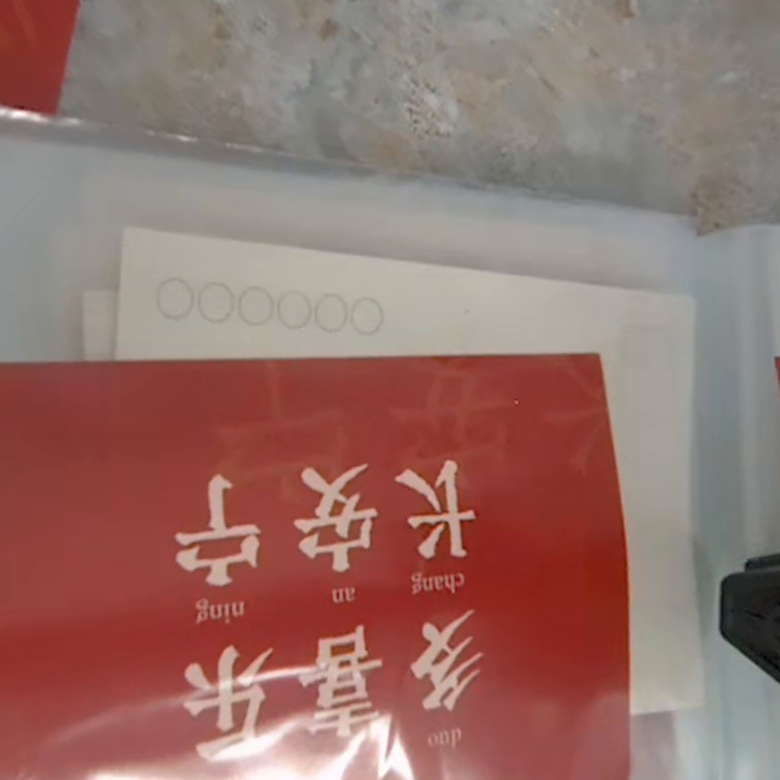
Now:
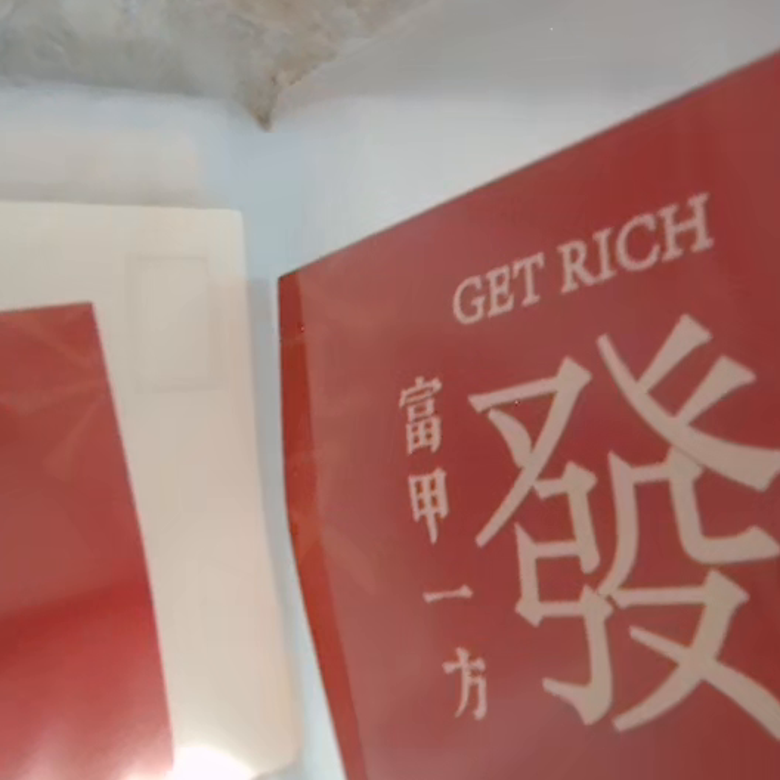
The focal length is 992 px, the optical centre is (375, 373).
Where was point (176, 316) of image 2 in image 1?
[648, 370]
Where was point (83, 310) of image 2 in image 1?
[594, 358]
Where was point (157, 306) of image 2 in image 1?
[638, 360]
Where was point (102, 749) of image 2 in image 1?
[589, 662]
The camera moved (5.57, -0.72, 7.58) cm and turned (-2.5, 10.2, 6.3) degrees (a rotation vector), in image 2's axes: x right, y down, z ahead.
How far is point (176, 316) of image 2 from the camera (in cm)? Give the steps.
In image 1: (648, 370)
Lens distortion: small
Corrected for the turn = (648, 370) rotated by (2.5, -10.2, -6.3) degrees = (461, 308)
Parallax in x = 461 - 176 = 285 px
Pixels from centre = 461 - 375 = 86 px
Depth = (focal length · move right - pixels from centre · move ahead) / parallax = (992 · 5.57 - 86 · 7.58) / 285 = (5525.44 - 651.88) / 285 = 4873.56 / 285 = 17.1 cm
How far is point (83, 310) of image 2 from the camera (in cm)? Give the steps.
In image 1: (594, 358)
Lens distortion: small
Corrected for the turn = (594, 358) rotated by (2.5, -10.2, -6.3) degrees = (409, 302)
Parallax in x = 409 - 83 = 326 px
Pixels from centre = 409 - 375 = 34 px
Depth = (focal length · move right - pixels from centre · move ahead) / parallax = (992 · 5.57 - 34 · 7.58) / 326 = (5525.44 - 257.72) / 326 = 5267.72 / 326 = 16.2 cm
